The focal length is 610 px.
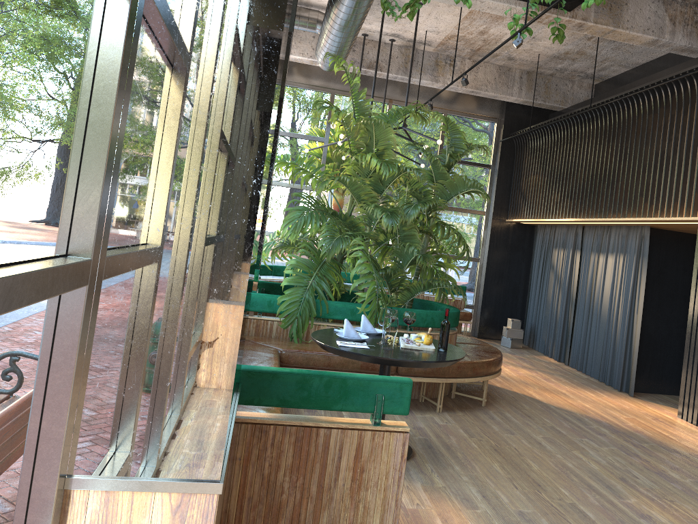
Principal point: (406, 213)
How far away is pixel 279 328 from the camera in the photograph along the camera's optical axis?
5.47 m

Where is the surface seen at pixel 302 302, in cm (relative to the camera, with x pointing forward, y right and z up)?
(538, -93, -79)

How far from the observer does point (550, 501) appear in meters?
3.74

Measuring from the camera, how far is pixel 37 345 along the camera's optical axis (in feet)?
4.53

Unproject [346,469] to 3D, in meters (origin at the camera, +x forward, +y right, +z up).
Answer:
(2.71, -0.27, -1.15)

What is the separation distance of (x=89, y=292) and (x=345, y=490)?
1656 mm

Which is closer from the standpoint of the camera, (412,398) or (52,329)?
(52,329)

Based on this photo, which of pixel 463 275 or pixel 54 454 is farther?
pixel 463 275

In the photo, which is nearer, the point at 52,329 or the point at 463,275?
the point at 52,329

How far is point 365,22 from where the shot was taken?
8529 mm

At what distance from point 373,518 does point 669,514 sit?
83.7 inches

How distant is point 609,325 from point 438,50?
187 inches

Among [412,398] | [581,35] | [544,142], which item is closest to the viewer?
[412,398]

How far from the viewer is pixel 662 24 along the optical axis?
256 inches

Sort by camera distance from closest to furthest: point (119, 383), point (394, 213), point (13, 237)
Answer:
point (13, 237) → point (119, 383) → point (394, 213)

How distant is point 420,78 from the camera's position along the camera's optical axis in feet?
30.8

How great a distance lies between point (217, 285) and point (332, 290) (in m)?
5.00

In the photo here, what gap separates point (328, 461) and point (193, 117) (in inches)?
68.4

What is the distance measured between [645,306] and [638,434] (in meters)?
2.29

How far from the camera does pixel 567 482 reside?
4.11 metres

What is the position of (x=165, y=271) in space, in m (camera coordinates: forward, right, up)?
(1.61, -0.64, -0.15)

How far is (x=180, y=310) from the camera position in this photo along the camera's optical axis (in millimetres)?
1614

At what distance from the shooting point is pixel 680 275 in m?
7.57
